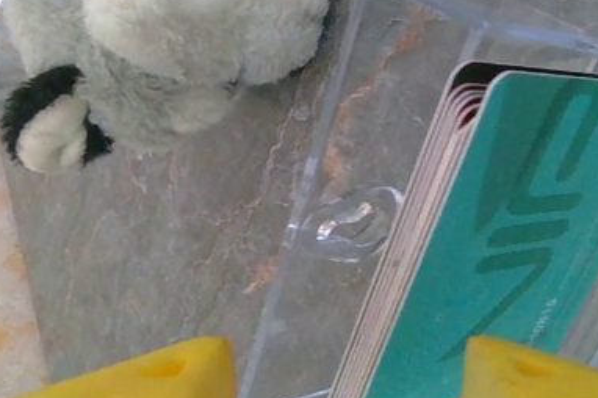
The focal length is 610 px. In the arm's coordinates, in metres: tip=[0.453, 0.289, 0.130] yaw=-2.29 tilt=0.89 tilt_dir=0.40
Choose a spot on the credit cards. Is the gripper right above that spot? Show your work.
Credit cards: at (529, 237)
Spot straight below the gripper: (378, 354)
Offset right in the picture ≈ 0.012 m
Offset up in the picture ≈ 0.017 m
Picture right, in the arm's axes = (cos(yaw), sin(yaw)) = (cos(-2.29), sin(-2.29)) = (-0.659, -0.752)
Picture up, in the arm's axes = (-sin(yaw), cos(yaw)) = (0.752, -0.659)
Move = offset right * picture right + offset up * picture up = 0.012 * (-0.659, -0.752) + 0.017 * (0.752, -0.659) = (0.005, -0.020) m
Target = tip + move = (0.453, 0.289) + (0.005, -0.020) = (0.458, 0.269) m
Distance to move = sqrt(0.005^2 + (-0.020)^2) = 0.021 m
Lined up (within 0.02 m)? 0.021 >= 0.02, so no
